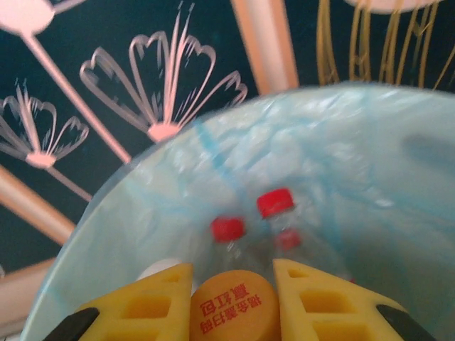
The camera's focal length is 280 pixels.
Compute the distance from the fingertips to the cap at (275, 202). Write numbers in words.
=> One hundred thirty-four millimetres
